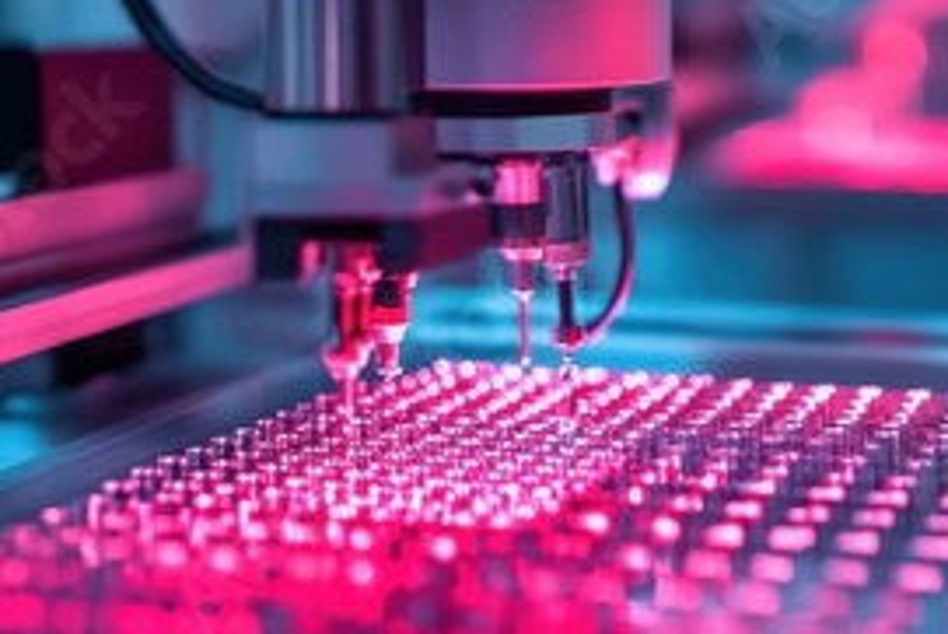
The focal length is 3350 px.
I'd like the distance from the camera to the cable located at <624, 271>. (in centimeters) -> 84.1 cm
